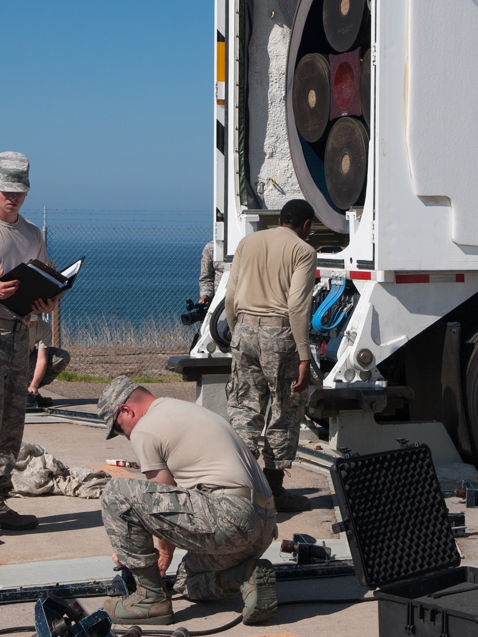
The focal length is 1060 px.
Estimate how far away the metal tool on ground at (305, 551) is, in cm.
474.6
